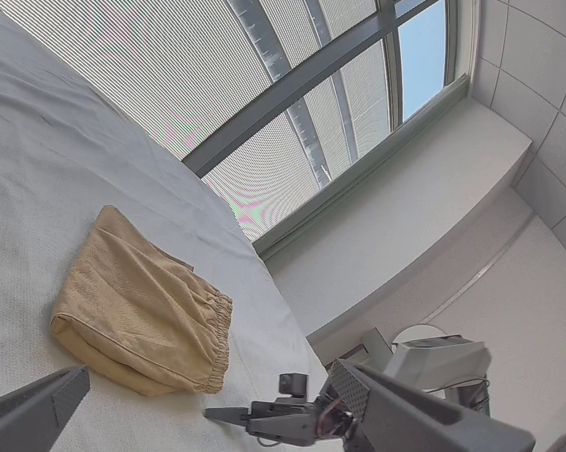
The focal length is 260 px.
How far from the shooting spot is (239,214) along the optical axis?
191.0 cm

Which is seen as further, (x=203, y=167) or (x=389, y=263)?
(x=389, y=263)

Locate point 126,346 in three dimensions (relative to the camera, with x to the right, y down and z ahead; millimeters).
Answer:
(-141, 115, 197)

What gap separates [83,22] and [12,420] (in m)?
1.211

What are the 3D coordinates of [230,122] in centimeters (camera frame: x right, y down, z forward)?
(-28.5, -61.1, 145.2)

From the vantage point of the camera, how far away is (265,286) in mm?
1123

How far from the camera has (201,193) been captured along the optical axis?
116.8cm

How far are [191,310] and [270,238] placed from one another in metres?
1.861

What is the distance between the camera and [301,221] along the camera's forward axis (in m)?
2.214

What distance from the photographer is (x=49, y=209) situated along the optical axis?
237mm

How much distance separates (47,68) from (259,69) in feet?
3.558

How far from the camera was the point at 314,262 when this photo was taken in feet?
7.183

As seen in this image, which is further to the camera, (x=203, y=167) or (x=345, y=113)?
(x=345, y=113)

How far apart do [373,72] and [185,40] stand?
1353 mm

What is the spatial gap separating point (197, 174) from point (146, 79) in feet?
1.953

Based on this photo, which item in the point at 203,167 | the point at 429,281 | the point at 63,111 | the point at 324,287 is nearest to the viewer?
the point at 63,111

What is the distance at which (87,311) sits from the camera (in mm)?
177

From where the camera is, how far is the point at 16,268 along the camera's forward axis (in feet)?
0.508

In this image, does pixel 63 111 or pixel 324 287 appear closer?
pixel 63 111

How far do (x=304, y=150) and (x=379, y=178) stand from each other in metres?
0.830

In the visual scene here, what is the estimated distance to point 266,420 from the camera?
0.255 m

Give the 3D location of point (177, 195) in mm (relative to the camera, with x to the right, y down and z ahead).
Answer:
(-340, -103, 801)

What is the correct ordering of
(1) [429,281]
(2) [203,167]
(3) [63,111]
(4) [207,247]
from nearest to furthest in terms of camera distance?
(3) [63,111], (4) [207,247], (2) [203,167], (1) [429,281]
